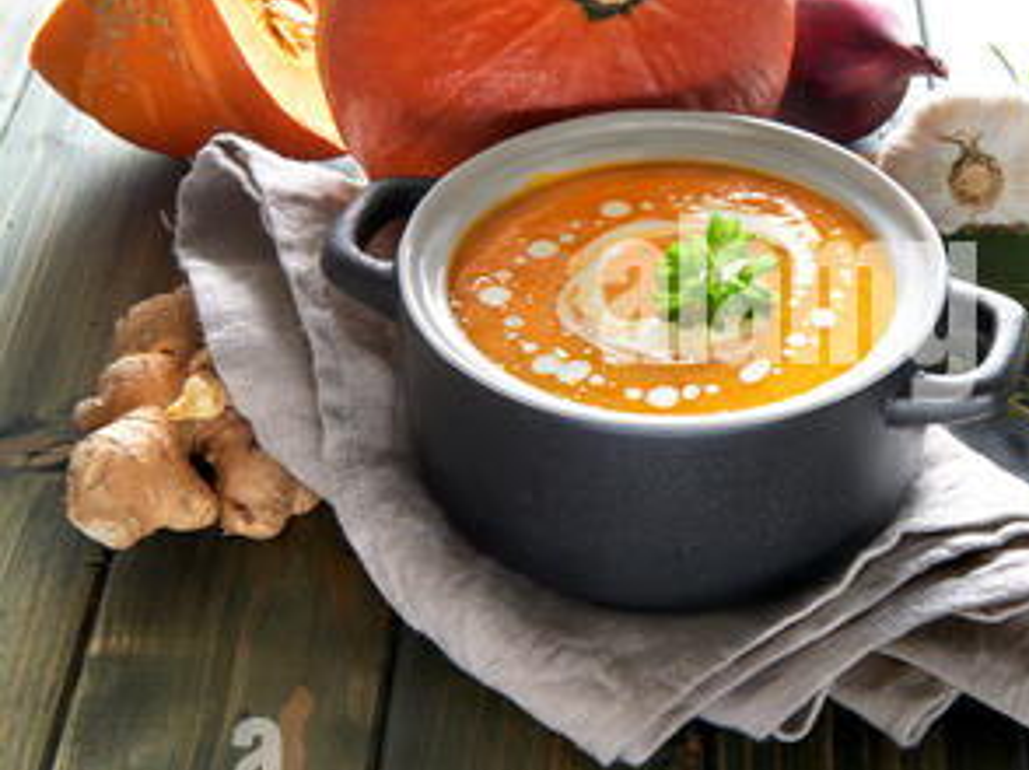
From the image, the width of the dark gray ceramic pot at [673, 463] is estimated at 170 millimetres.
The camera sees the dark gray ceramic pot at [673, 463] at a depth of 689 millimetres.
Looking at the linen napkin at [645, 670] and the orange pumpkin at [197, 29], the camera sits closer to the linen napkin.
